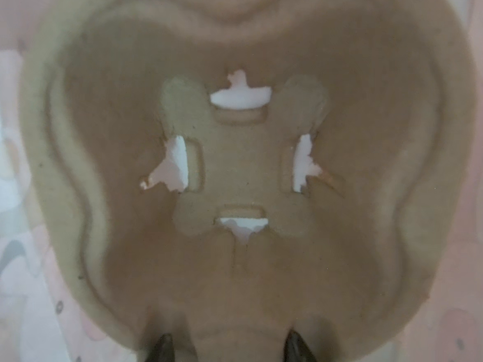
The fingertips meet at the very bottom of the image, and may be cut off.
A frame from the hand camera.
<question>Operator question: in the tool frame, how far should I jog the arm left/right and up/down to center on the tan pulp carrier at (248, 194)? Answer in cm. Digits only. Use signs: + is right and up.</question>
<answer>[1, 3]</answer>
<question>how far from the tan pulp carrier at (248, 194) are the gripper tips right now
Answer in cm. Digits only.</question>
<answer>6</answer>
